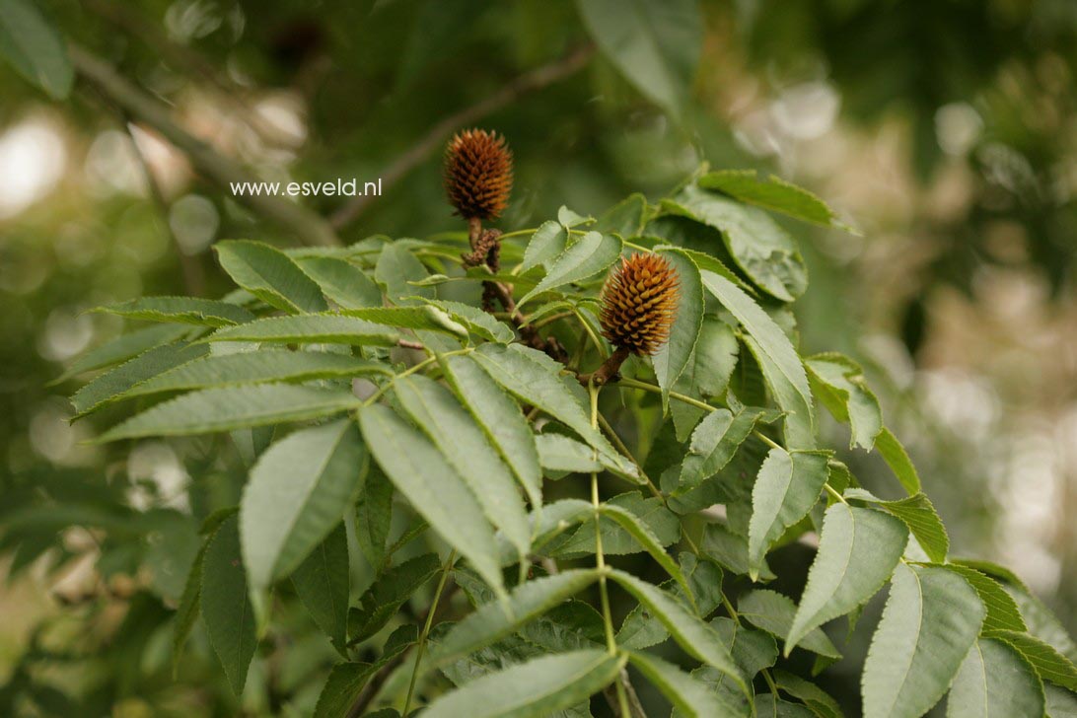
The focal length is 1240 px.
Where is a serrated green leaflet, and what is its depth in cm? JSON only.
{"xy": [257, 371], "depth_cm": 34.8}
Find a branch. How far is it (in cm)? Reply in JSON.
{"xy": [198, 148], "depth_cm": 68.1}
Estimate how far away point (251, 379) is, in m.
0.347
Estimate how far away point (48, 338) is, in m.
1.015
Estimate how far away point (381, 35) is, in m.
0.864
